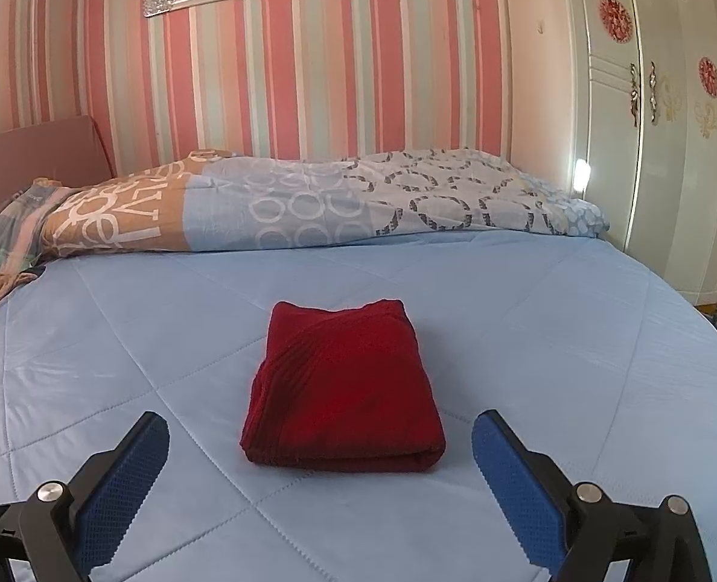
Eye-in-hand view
the bed seen at column 527, row 347 range from camera: 540 mm
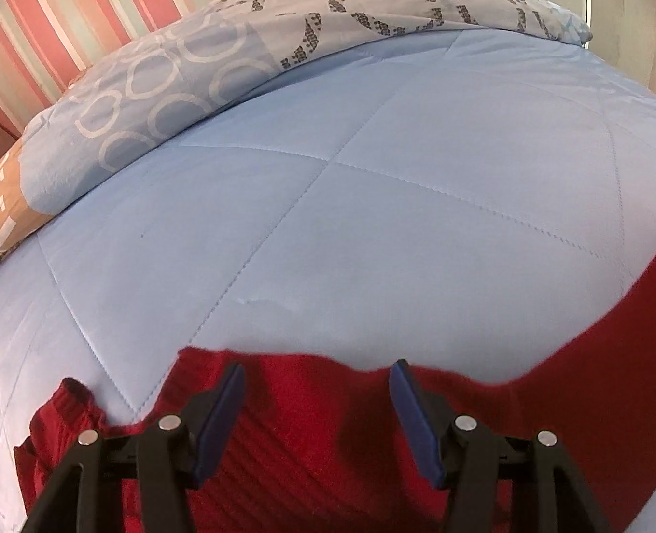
the pale blue quilted bedspread seen at column 315, row 235 range from camera: 195 mm
